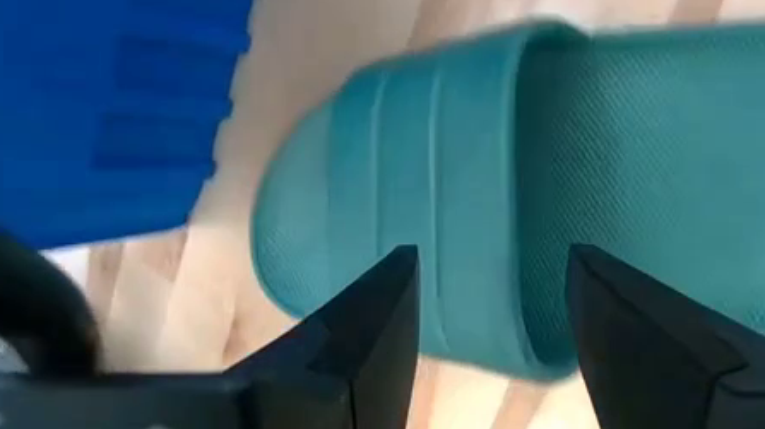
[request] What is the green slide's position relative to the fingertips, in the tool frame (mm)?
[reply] 72 right, 11 up, 43 forward
